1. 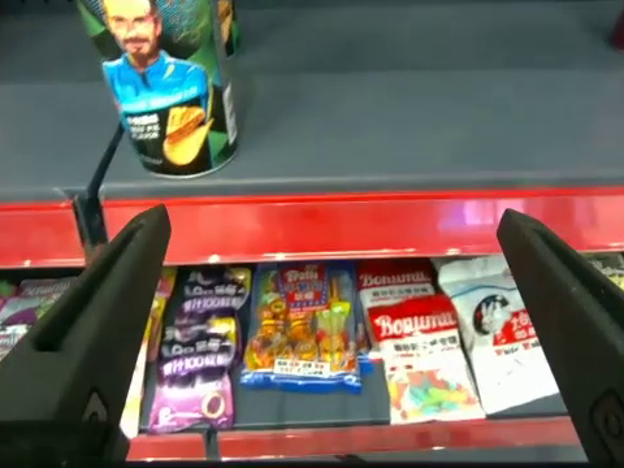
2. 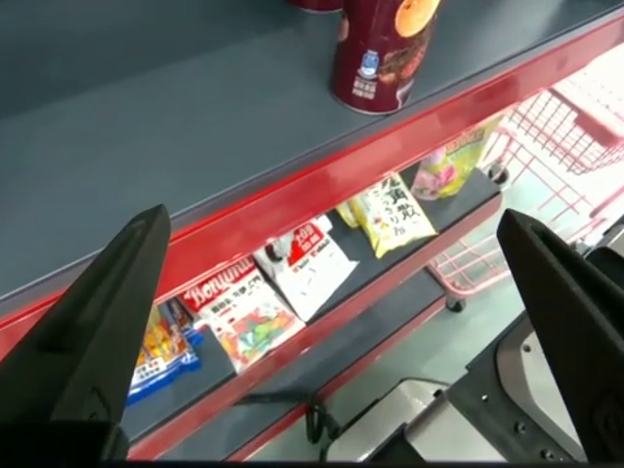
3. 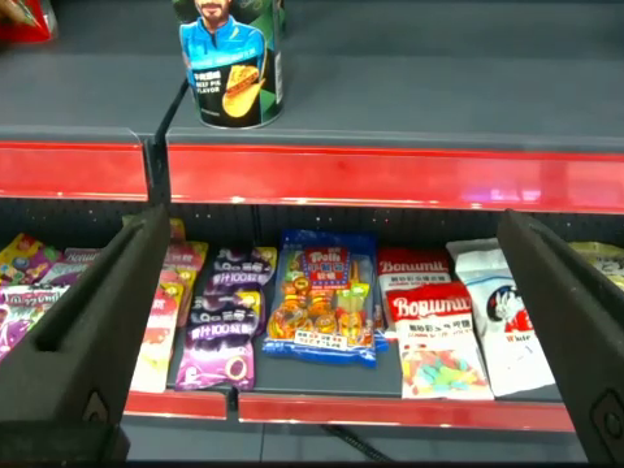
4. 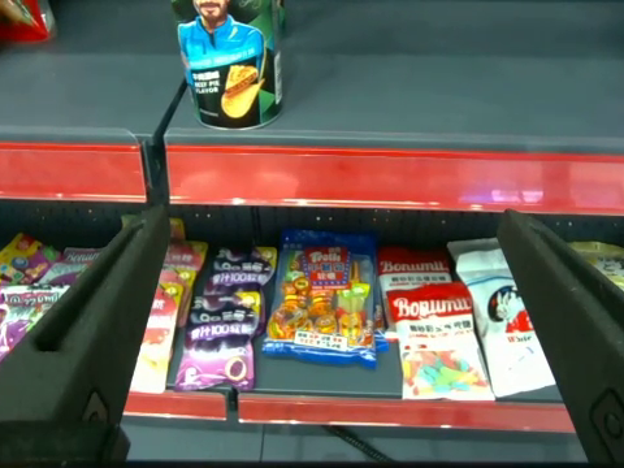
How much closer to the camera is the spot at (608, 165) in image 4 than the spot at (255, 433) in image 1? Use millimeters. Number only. 255
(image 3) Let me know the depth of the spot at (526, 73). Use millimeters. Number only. 363
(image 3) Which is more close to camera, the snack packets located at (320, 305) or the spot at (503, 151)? spot at (503, 151)
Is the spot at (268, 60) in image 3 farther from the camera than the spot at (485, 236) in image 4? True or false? False.
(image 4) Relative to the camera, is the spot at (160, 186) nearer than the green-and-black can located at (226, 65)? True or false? False.
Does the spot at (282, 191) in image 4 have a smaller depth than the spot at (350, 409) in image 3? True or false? True.
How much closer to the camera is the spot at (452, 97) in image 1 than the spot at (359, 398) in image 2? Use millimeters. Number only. 753
